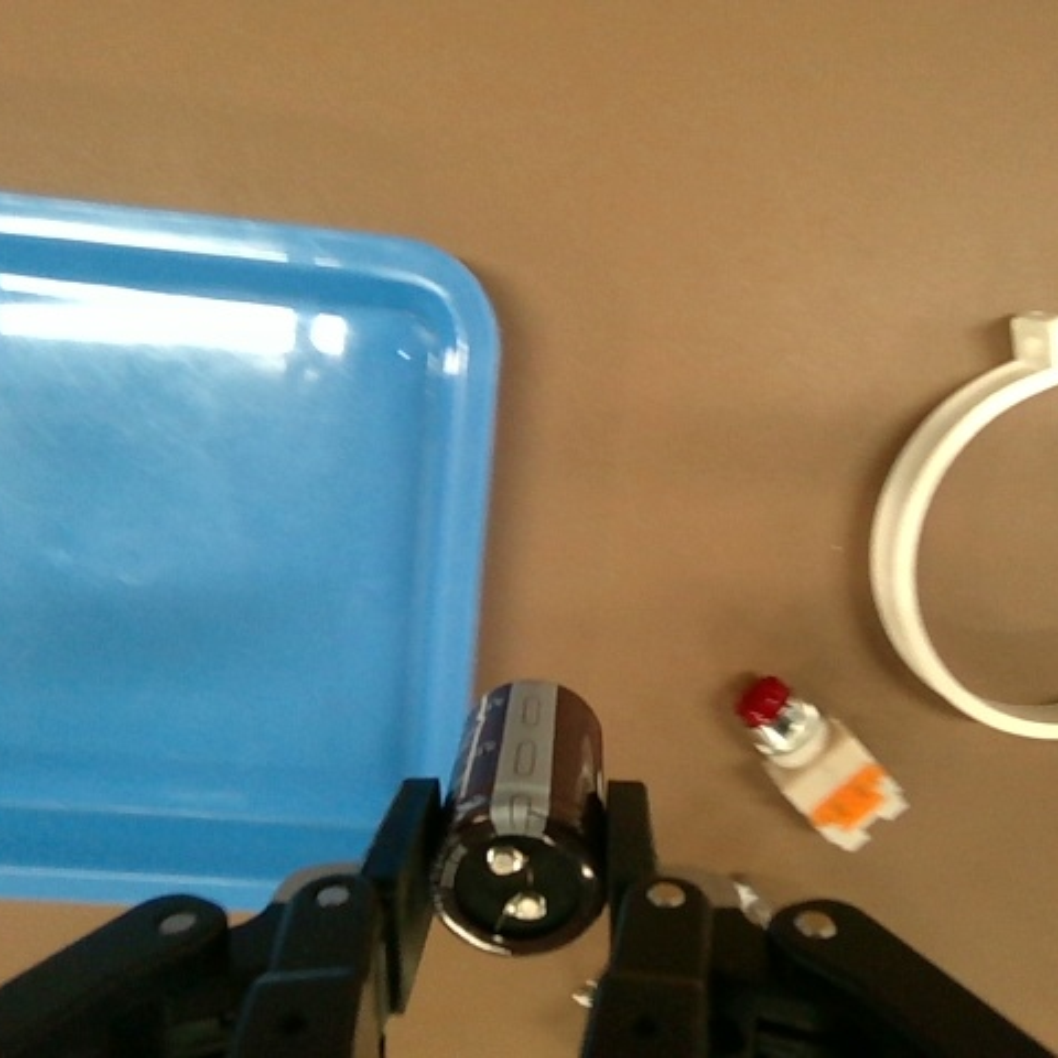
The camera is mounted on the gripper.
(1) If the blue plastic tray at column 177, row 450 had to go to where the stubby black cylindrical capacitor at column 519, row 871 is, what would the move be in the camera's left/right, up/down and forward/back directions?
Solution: 0.147 m right, then 0.087 m down, then 0.198 m back
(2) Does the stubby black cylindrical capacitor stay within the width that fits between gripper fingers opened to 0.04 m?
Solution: yes
